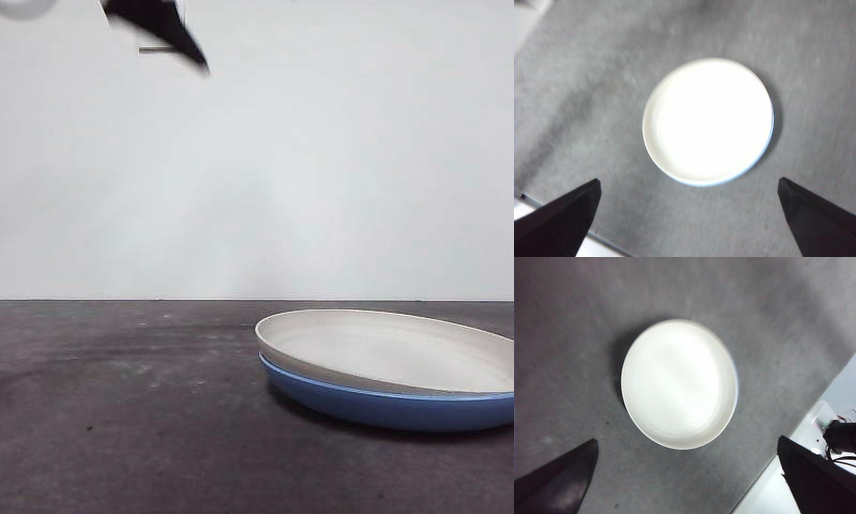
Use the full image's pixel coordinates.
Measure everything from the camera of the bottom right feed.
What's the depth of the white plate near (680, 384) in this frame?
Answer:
0.407 metres.
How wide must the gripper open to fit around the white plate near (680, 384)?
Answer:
0.201 metres, roughly.
